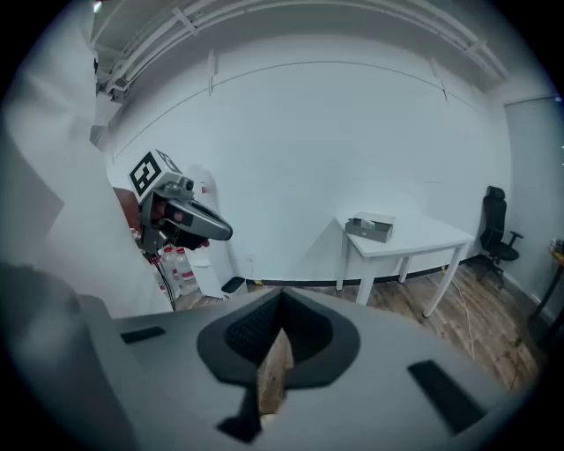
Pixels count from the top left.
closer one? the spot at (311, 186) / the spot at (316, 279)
The spot at (311, 186)
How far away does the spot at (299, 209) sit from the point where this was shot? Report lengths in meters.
Approx. 0.920 meters
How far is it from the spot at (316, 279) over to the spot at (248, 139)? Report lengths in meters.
Approx. 1.215 meters
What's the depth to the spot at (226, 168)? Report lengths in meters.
Approx. 0.877 meters
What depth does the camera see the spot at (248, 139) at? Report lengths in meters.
Approx. 0.808 meters
